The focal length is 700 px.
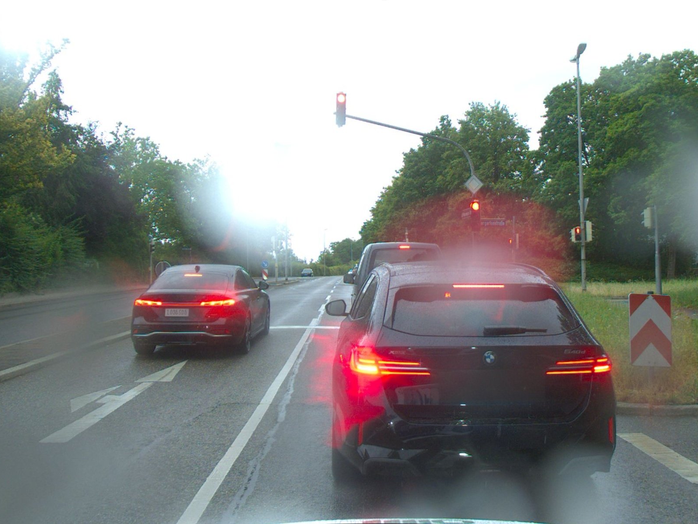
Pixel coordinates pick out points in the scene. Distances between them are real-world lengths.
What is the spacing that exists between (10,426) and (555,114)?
157ft

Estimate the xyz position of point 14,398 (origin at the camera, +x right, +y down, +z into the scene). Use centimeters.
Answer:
(-379, 148, 818)

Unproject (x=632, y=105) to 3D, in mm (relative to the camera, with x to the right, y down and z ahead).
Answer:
(17984, -9463, 43790)

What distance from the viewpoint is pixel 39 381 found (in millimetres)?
9277

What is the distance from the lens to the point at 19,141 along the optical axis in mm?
27329

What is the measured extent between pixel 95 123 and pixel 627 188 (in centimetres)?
3366

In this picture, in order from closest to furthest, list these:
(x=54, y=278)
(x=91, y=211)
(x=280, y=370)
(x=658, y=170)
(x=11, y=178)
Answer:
(x=280, y=370) → (x=658, y=170) → (x=11, y=178) → (x=54, y=278) → (x=91, y=211)

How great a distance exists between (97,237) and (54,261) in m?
6.24

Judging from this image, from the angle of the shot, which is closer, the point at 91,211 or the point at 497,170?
the point at 91,211

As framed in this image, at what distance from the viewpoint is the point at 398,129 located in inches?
779

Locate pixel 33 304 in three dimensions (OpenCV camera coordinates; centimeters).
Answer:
(-1202, 154, 2747)

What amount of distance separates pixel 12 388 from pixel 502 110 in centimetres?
5543

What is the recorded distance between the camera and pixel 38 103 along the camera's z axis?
94.8 ft

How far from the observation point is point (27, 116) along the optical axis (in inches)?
1154

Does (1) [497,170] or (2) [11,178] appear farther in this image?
(1) [497,170]

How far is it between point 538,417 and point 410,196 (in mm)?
62907

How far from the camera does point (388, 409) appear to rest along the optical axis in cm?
411

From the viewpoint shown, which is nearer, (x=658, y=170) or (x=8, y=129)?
(x=658, y=170)

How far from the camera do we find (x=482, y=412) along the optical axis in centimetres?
409

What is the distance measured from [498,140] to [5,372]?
5288 centimetres

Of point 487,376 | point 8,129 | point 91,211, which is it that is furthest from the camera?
point 91,211

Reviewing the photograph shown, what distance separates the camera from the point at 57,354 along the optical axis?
35.9ft

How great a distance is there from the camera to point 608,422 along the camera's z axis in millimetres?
4116
